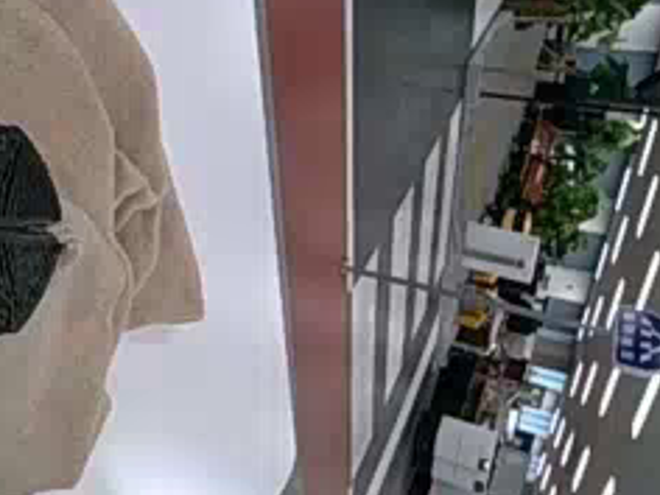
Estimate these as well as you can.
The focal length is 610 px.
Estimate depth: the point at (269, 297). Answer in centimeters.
79 centimeters
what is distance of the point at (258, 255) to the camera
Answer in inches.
29 inches
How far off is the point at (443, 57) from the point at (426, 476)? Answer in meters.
6.20 meters
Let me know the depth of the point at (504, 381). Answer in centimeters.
1034 centimeters
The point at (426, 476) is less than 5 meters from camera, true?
no
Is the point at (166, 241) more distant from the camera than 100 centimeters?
no
